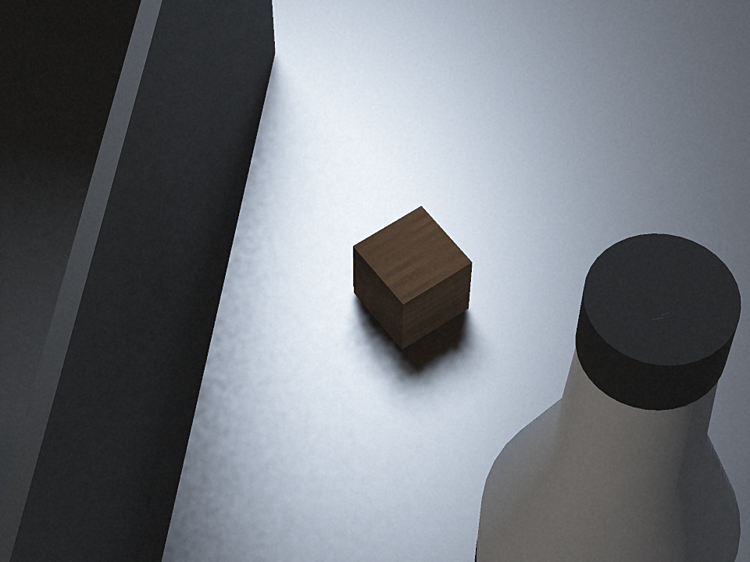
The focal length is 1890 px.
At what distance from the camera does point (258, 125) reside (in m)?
0.675

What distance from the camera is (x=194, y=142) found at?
1.815 ft

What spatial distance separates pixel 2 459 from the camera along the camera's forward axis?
1.964ft

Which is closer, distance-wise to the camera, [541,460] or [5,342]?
[541,460]

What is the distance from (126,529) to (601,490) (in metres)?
0.170

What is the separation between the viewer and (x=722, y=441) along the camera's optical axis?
0.606 meters

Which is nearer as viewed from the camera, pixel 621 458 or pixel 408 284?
pixel 621 458

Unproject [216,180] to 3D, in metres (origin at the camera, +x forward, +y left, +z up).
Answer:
(0.598, 0.050, 0.032)

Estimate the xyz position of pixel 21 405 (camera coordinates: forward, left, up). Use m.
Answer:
(0.609, 0.114, -0.040)

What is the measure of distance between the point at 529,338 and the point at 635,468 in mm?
241

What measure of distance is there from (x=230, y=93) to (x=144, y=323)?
0.393 feet

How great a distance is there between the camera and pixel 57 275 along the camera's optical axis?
637mm

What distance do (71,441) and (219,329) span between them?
190 millimetres

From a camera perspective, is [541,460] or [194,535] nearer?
[541,460]

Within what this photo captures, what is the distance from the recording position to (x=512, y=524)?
423mm

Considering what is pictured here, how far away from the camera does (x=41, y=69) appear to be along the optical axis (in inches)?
27.00

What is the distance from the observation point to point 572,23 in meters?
0.703
